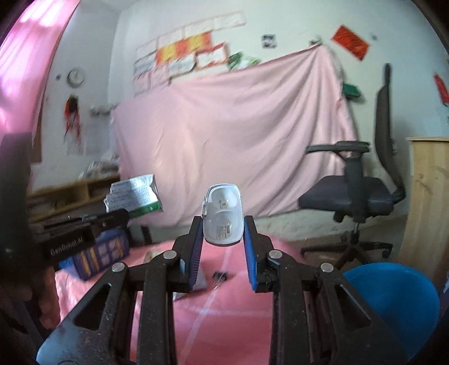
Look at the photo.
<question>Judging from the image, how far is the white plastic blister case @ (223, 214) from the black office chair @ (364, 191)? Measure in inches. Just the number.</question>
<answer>21.6</answer>
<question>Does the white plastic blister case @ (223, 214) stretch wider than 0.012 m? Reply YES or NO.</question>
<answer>YES</answer>
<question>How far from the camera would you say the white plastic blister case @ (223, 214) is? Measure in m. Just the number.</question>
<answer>0.115</answer>
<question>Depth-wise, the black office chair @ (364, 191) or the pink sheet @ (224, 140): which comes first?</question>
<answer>black office chair</answer>
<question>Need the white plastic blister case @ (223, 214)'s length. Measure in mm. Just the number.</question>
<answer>44</answer>
